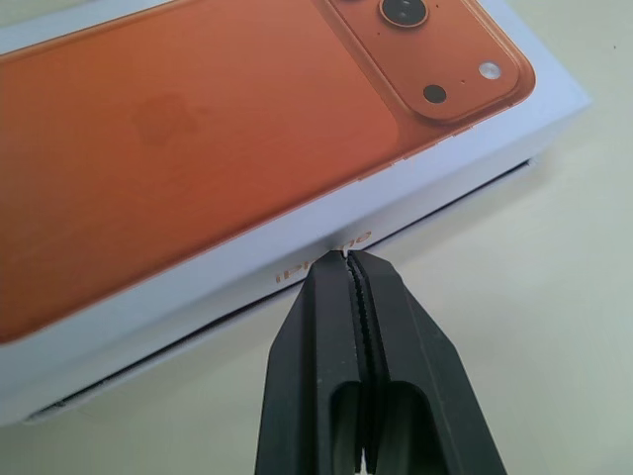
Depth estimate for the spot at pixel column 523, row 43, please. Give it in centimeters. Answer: approx. 11.3 cm
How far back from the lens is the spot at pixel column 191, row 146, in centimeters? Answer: approx. 9.4 cm
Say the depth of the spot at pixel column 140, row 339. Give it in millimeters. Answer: approx. 89 mm
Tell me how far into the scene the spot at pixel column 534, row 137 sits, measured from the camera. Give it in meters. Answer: approx. 0.109 m
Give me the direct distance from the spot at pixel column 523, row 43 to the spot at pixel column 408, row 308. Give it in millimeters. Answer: approx. 93 mm
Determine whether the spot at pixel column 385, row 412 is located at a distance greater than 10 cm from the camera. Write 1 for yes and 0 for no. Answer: 0
